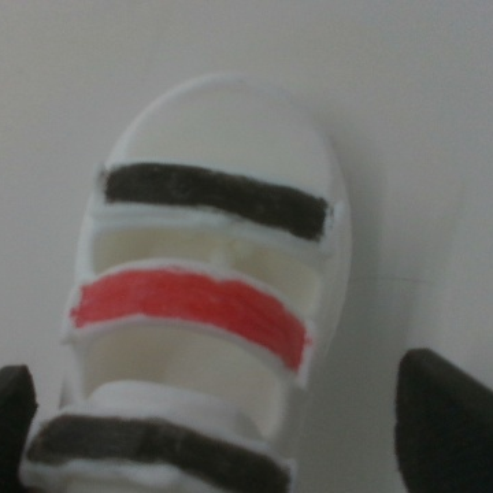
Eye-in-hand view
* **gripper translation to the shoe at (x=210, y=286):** 0.3 centimetres left; 3.1 centimetres up; 1.1 centimetres back.
